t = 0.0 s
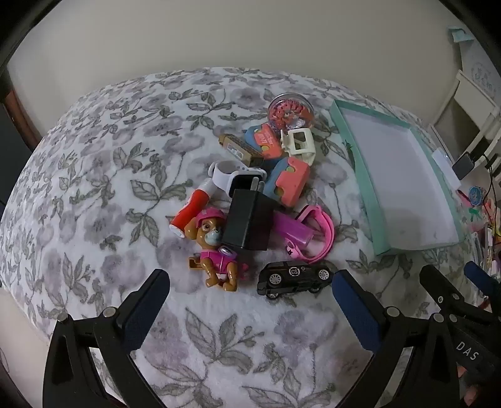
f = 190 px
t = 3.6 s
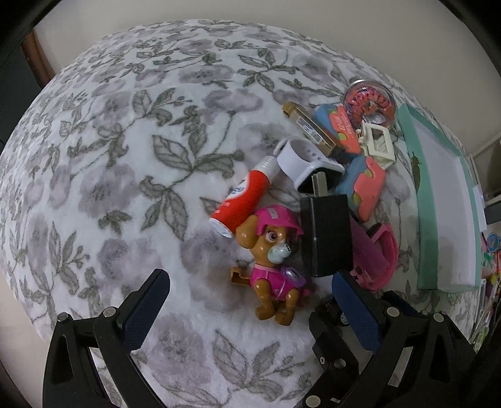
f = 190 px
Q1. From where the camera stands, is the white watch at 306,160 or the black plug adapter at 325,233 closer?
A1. The black plug adapter, it seems.

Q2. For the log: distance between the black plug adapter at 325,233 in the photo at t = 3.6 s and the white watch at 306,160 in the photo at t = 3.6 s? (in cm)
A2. Straight line: 6.6 cm.

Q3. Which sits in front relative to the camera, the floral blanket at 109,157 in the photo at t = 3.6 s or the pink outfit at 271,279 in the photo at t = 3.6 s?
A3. The pink outfit.

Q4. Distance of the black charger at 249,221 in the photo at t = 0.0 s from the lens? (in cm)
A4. Roughly 16.4 cm.

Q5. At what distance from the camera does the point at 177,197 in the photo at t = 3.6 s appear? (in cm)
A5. 15.4 cm or so.

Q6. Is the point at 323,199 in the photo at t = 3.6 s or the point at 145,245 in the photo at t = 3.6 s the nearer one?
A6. The point at 323,199 in the photo at t = 3.6 s sits closer.

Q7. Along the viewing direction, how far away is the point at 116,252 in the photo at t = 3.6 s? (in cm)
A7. 13.5 cm.

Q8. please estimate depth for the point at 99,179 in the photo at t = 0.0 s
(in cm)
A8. It's about 23.8 cm away.

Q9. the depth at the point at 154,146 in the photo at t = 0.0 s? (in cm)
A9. The camera is 26.6 cm from the point at 154,146 in the photo at t = 0.0 s.

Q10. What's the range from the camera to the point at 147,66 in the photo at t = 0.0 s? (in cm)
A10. Close to 40.5 cm.

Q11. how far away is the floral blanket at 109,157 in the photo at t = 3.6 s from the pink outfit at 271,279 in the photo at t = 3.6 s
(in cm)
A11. I get 19.6 cm.

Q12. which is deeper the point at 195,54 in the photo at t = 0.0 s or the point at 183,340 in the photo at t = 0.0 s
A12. The point at 195,54 in the photo at t = 0.0 s is the farther one.

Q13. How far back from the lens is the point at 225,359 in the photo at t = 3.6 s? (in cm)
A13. It's 12.1 cm away.

